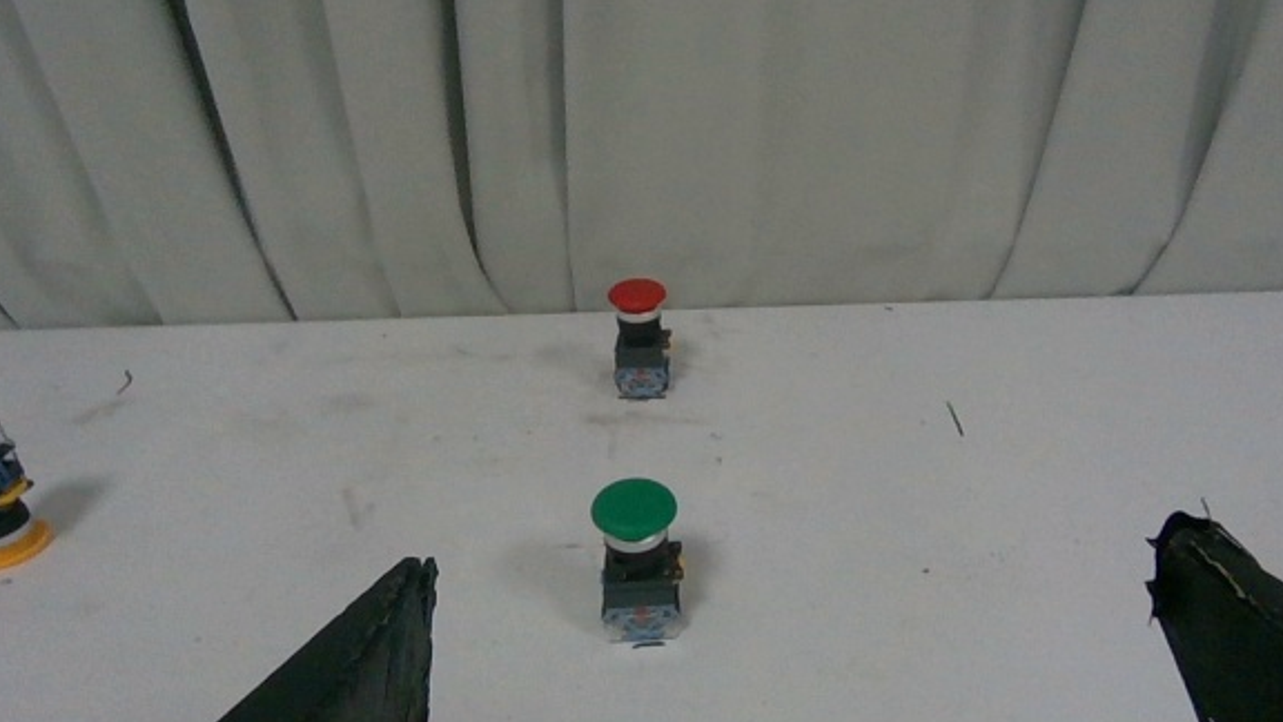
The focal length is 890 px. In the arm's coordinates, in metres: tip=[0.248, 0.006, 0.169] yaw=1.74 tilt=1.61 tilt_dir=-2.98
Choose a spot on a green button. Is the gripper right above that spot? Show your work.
Green button: pixel (633, 509)
Going straight down, the gripper lands: below the image
Gap right in the image ~ -0.037 m
Gap up in the image ~ 0.240 m
Image right, in the arm's axes = (cos(yaw), sin(yaw)) = (cos(1.74), sin(1.74)) = (-0.168, 0.986)
Image up, in the arm's axes = (-sin(yaw), cos(yaw)) = (-0.986, -0.168)
Move = gap right * image right + gap up * image up = -0.037 * (-0.168, 0.986) + 0.240 * (-0.986, -0.168) = (-0.230, -0.077) m
Goal = tip + move = (0.248, 0.006) + (-0.230, -0.077) = (0.018, -0.071) m
Distance to move = sqrt((-0.230)**2 + (-0.077)**2) = 0.243 m
Lined up (within 0.02 m)? 0.243 >= 0.02, so no
